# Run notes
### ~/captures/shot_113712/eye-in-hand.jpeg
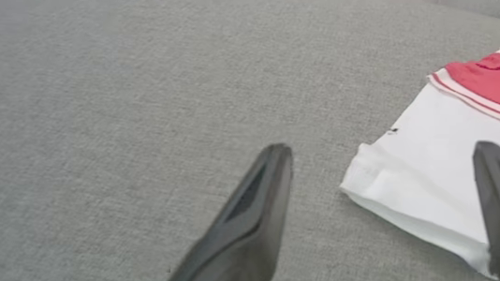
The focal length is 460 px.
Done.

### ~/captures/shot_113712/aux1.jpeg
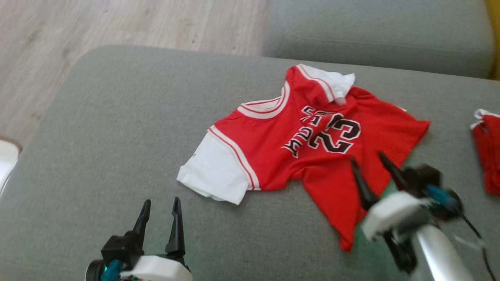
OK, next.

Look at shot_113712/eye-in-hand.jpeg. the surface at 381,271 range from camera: 18.5 cm
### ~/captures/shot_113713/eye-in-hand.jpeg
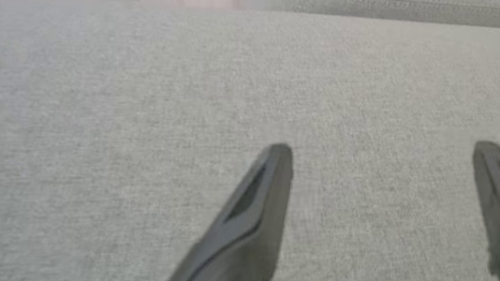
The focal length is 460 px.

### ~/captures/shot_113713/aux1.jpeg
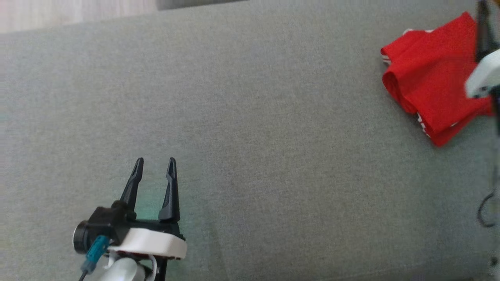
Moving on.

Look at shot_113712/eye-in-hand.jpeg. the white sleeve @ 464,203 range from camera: 19.6 cm
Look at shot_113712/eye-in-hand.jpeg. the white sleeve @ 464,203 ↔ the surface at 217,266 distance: 15.7 cm
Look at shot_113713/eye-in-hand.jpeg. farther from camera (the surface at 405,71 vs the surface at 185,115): the surface at 405,71
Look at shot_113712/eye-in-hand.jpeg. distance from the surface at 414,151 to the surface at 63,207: 16.0 cm
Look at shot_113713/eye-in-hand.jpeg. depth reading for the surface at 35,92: 25.9 cm
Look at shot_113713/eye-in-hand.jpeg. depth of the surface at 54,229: 19.3 cm
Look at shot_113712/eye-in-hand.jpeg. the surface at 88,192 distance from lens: 22.4 cm
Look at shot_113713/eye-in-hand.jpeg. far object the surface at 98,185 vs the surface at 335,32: the surface at 335,32
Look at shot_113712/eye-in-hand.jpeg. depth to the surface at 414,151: 22.5 cm
